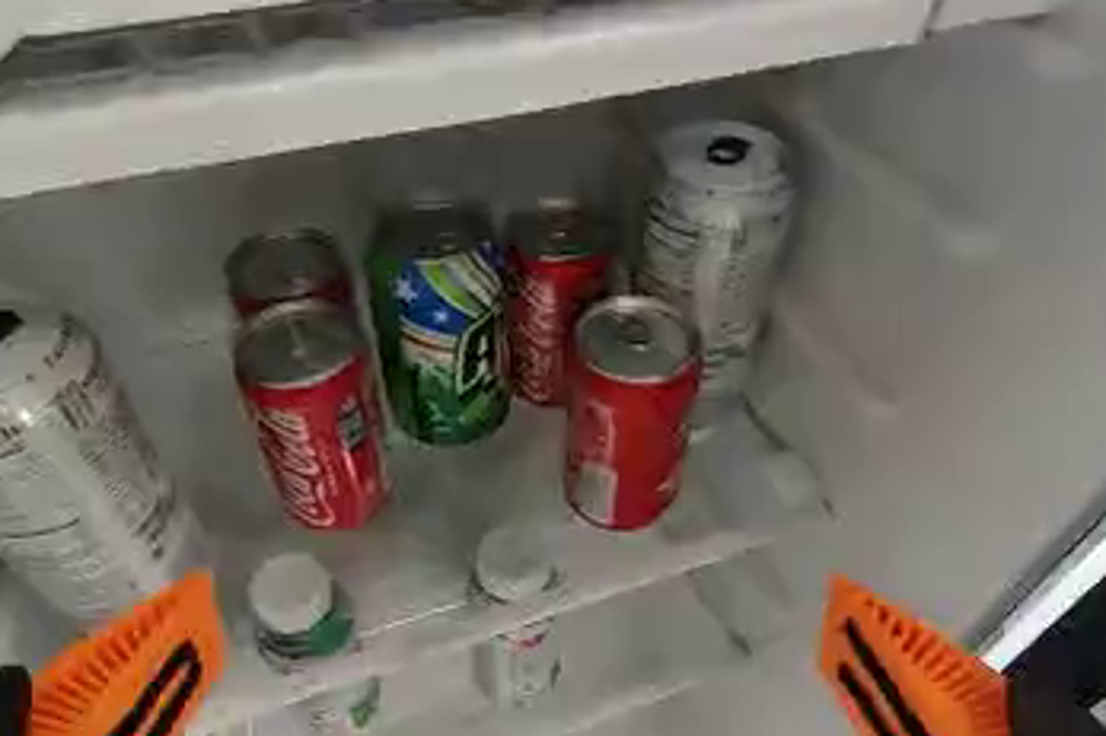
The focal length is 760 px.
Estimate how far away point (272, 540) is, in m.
0.404
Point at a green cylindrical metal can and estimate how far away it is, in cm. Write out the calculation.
Pixel: (441, 326)
Edges: (427, 202), (458, 443)
Span in pixels = sqrt((458 - 427)^2 + (443 - 202)^2) = 243 px
Actual span ≈ 11.9 cm
Depth = focal length * actual span / span in pixels = 760 * 11.9 / 243 = 37.2 cm
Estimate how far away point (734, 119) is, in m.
0.358
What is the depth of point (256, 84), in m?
0.156
